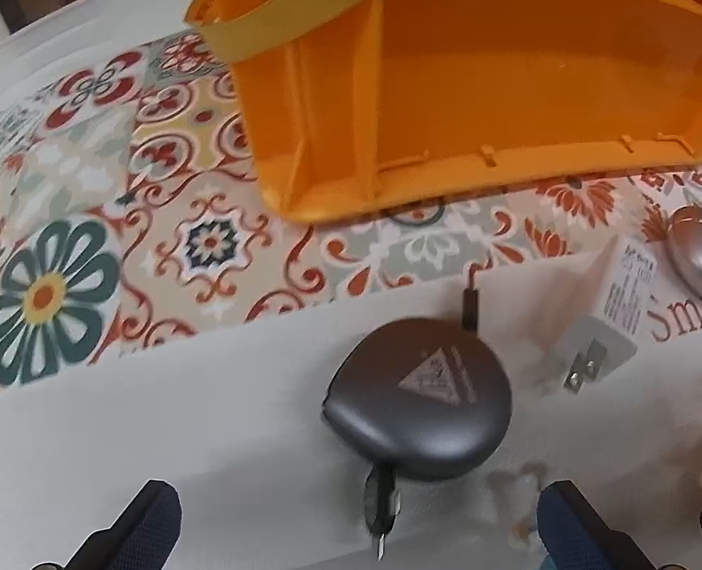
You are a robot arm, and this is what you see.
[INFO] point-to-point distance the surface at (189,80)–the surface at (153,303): 175 millimetres
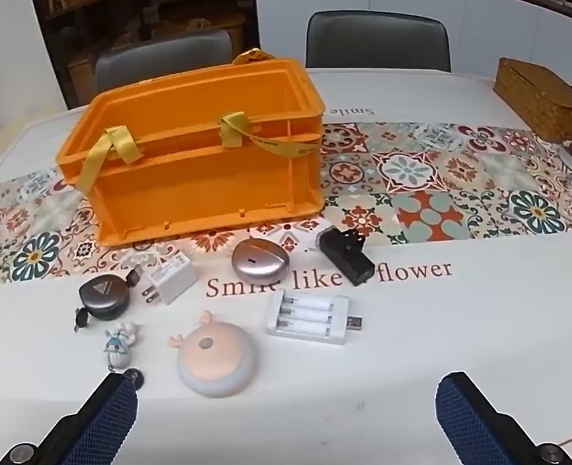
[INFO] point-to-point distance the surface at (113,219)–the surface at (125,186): 47 millimetres
